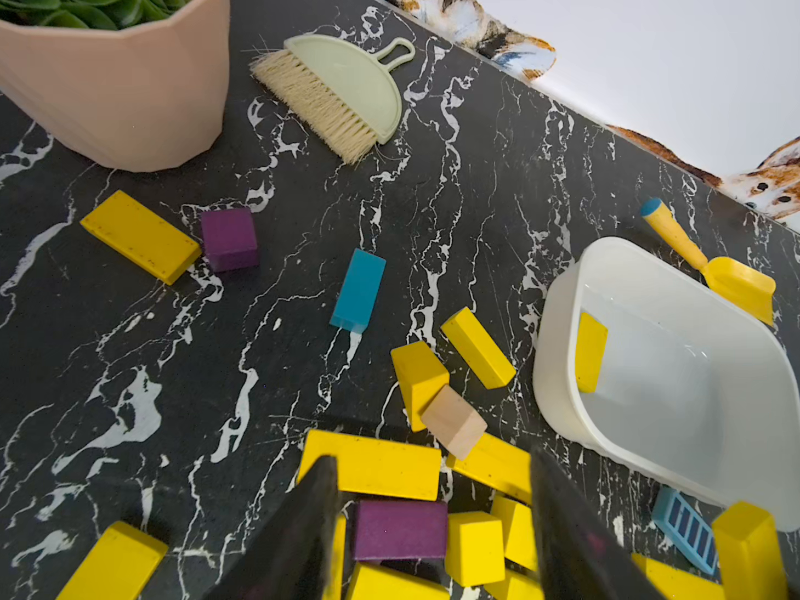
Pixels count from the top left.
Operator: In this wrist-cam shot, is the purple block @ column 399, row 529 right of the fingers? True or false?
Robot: false
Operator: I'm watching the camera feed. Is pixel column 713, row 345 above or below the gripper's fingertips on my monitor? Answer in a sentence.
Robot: In the 2D image, pixel column 713, row 345 is above the gripper's fingertips.
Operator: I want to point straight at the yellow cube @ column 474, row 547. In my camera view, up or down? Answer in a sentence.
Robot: For the jaws to point directly at the yellow cube @ column 474, row 547, the camera frame direction is down.
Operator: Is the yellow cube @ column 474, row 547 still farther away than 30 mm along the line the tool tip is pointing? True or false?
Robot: true
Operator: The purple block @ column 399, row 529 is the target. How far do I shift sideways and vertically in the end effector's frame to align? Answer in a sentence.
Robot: To line the gripper up with the purple block @ column 399, row 529 in its own frame, it should move 23 mm left and 151 mm down.
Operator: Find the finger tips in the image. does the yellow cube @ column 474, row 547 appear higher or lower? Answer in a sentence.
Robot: The yellow cube @ column 474, row 547 is lower in the image.
